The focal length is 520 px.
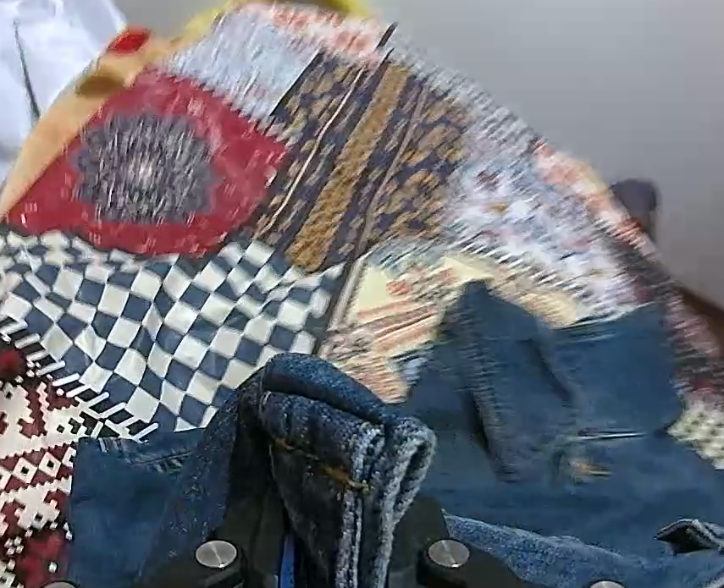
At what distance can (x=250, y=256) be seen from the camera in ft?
1.077

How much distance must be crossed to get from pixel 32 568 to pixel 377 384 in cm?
21.5

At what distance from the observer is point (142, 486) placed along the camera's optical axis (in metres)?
0.222

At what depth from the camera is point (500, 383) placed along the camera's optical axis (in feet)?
0.895

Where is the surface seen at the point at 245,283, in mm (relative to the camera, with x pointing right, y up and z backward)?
(-70, 7, -311)

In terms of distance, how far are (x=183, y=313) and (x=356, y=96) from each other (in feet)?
1.065

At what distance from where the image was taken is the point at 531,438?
26.0 cm

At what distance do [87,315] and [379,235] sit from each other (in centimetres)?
24.2

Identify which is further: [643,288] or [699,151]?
[699,151]

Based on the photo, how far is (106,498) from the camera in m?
0.211

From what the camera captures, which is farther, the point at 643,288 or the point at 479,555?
the point at 643,288

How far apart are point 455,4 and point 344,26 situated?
2.605 ft

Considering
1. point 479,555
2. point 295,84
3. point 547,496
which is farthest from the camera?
point 295,84

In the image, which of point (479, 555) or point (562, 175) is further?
point (562, 175)

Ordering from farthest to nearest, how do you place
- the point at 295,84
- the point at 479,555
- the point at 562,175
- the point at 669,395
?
the point at 562,175 > the point at 295,84 > the point at 669,395 > the point at 479,555

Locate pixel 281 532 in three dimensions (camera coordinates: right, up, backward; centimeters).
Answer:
(-1.3, -4.1, -8.2)

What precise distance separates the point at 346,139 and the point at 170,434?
0.323 meters

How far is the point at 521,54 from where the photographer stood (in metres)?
1.282

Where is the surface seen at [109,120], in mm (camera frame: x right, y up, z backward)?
(-202, 144, -370)

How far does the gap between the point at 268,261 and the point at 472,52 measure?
1.203m

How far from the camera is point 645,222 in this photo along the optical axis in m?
1.453

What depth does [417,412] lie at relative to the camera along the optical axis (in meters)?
0.274

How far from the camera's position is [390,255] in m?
0.358
